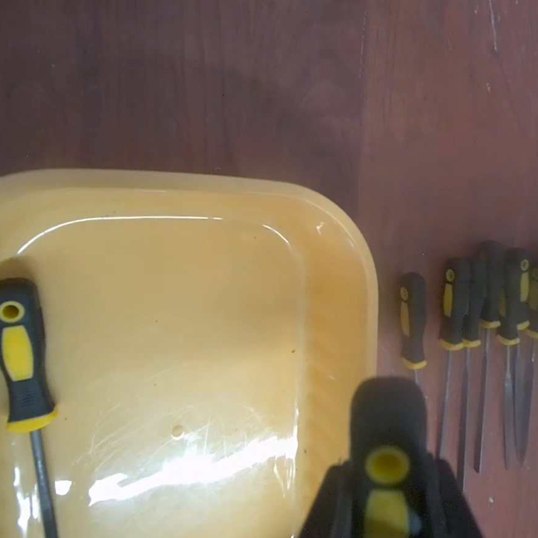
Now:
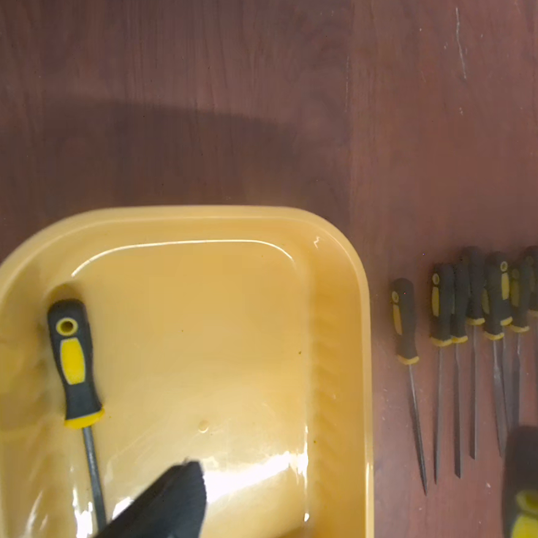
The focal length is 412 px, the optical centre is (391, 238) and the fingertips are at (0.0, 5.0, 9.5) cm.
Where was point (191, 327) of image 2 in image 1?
[168, 317]
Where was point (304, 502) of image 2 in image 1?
[289, 518]
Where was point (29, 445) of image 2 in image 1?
out of view
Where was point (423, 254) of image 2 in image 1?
[437, 246]
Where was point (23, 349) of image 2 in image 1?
out of view
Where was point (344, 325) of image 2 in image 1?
[345, 323]
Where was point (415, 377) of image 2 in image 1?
[420, 382]
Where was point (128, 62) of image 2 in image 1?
out of view
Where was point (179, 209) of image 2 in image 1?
[158, 177]
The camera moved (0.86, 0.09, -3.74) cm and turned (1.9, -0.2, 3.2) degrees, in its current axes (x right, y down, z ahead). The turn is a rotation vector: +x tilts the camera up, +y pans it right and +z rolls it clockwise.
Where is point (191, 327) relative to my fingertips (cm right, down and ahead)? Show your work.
In image 1: (168, 317)
Lens distortion: small
With the camera's turn undone = (168, 317) rotated by (-1.9, 0.2, -3.2) degrees = (173, 343)
Parallax in x = 173 − 191 = -18 px
Pixels from centre = 173 − 391 = -218 px
Depth = (focal length × move right − pixels from centre × move ahead) / parallax = (412 × 0.86 − (-218) × (-3.74)) / (-18) = (354.32 − 815.32) / (-18) = -461 / (-18) = 25.6 cm
Right of the camera ≈ -12.4 cm
Down from the camera ≈ 5.1 cm
From the fingertips = (right, down, depth) − fingertips = (-12.4, 5.1, 25.6) − (0.0, 5.0, 9.5) = (-12.4, 0.1, 16.1) cm
Between the fingers? no
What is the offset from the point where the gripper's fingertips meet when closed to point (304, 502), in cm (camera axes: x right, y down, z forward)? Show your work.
In image 1: (289, 518)
Lens distortion: small
With the camera's turn undone = (289, 518) rotated by (-1.9, 0.2, -3.2) degrees = (305, 544)
Parallax in y = 544 − 502 = 42 px
Pixels from centre = 544 − 238 = 306 px
Depth = (focal length × move down − pixels from centre × move ahead) / parallax = (412 × 0.09 − 306 × (-3.74)) / 42 = (37.08 − (-1144.44)) / 42 = 1181.52 / 42 = 28.1 cm
Right of the camera ≈ -5.9 cm
Down from the camera ≈ 16.9 cm
From the fingertips = (right, down, depth) − fingertips = (-5.9, 16.9, 28.1) − (0.0, 5.0, 9.5) = (-5.9, 11.9, 18.6) cm
Between the fingers? no
